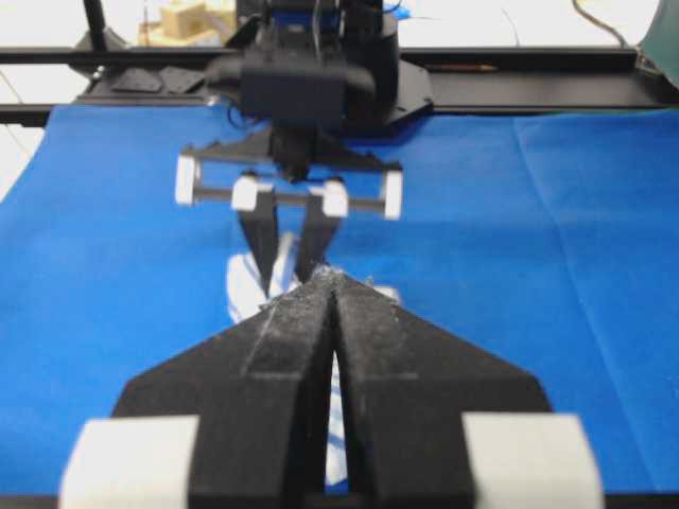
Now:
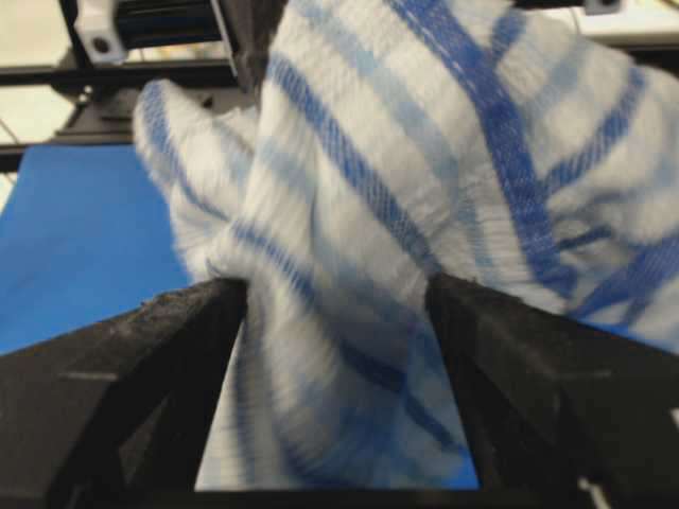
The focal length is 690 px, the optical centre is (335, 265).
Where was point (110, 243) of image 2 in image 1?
[127, 179]
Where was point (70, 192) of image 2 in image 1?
[91, 142]
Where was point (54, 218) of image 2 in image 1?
[79, 160]
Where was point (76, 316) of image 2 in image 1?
[102, 228]
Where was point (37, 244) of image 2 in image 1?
[66, 178]
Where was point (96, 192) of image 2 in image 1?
[113, 143]
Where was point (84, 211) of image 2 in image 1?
[104, 156]
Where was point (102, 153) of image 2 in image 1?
[117, 114]
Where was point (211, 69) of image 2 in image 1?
[210, 56]
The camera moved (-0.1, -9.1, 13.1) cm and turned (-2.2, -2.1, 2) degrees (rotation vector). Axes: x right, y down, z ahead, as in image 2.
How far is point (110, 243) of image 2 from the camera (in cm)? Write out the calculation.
Match in image 1: (127, 179)
Lens distortion: small
Corrected for the turn = (127, 179) rotated by (2.2, 2.1, -2) degrees = (150, 160)
Parallax in y = 160 - 243 = -83 px
Pixels from centre = 160 - 265 = -105 px
Depth = (focal length * move down - pixels from centre * move ahead) / parallax = (690 * (-9.1) - (-105) * 13.1) / (-83) = (-6279 - (-1375.5)) / (-83) = -4903.5 / (-83) = 59.1 cm
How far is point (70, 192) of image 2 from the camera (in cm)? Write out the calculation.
Match in image 1: (91, 142)
Lens distortion: small
Corrected for the turn = (91, 142) rotated by (2.2, 2.1, -2) degrees = (113, 124)
Parallax in y = 124 - 192 = -68 px
Pixels from centre = 124 - 265 = -141 px
Depth = (focal length * move down - pixels from centre * move ahead) / parallax = (690 * (-9.1) - (-141) * 13.1) / (-68) = (-6279 - (-1847.1)) / (-68) = -4431.9 / (-68) = 65.2 cm
